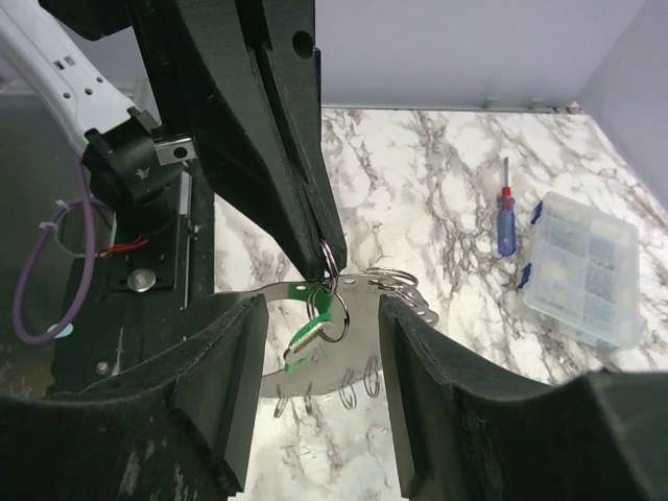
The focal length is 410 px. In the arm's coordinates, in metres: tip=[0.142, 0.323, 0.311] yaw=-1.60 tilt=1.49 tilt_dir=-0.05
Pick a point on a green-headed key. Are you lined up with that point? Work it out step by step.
Green-headed key: pixel (310, 334)
Going straight down, the gripper lands at: (317, 320)
Error right in the picture ≈ -0.002 m
Error up in the picture ≈ -0.003 m
Picture right, in the arm's axes = (cos(yaw), sin(yaw)) = (cos(-1.60), sin(-1.60)) = (-0.029, -1.000)
Picture up, in the arm's axes = (-sin(yaw), cos(yaw)) = (1.000, -0.029)
Move = error right × picture right + error up × picture up = -0.002 × (-0.029, -1.000) + (-0.003) × (1.000, -0.029) = (-0.003, 0.002) m
Target = tip + move = (0.142, 0.323) + (-0.003, 0.002) = (0.139, 0.325) m
Length of the move = √((-0.003)² + 0.002²) = 0.004 m
Lined up (within 0.02 m)? 0.004 < 0.02, so yes
